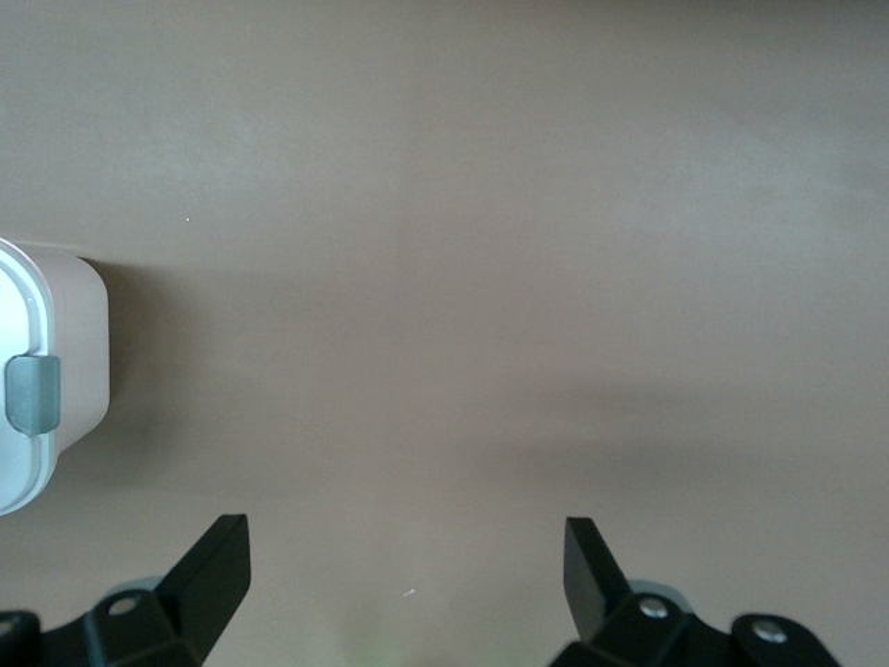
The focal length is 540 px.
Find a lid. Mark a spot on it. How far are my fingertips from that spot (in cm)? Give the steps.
Where the fingertips would meet: at (412, 531), depth: about 16.4 cm
Lid: at (29, 367), depth: about 40.4 cm
Ahead = object depth - fingertip depth = 40.4 - 16.4 = 24.0 cm
Right of the fingertips: about -30.7 cm
Down from the fingertips: about -3.6 cm
Total distance = sqrt(ahead^2 + right^2 + down^2) = sqrt(24.0^2 + (-30.7)^2 + (-3.6)^2) = 39.1 cm
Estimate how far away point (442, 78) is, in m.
0.552
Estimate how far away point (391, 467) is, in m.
0.617
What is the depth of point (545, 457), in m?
0.624
